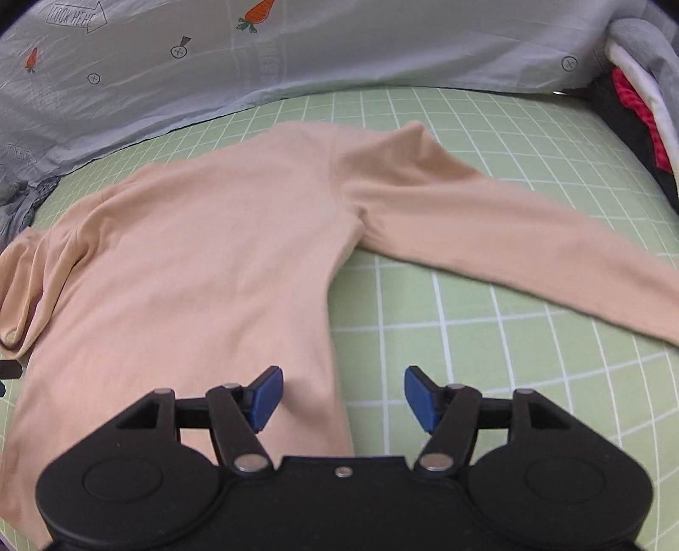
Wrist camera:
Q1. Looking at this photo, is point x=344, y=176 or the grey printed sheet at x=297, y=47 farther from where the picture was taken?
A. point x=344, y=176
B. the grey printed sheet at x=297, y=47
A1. B.

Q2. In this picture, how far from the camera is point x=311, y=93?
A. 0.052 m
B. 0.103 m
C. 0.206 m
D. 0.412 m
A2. D.

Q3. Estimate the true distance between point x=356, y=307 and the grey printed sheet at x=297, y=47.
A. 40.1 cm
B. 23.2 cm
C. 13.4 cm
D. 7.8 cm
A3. A.

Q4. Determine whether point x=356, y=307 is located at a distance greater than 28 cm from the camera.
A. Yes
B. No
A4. B.

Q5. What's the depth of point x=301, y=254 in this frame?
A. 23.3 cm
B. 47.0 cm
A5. A.

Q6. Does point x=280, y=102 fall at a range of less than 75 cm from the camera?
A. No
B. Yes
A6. B.

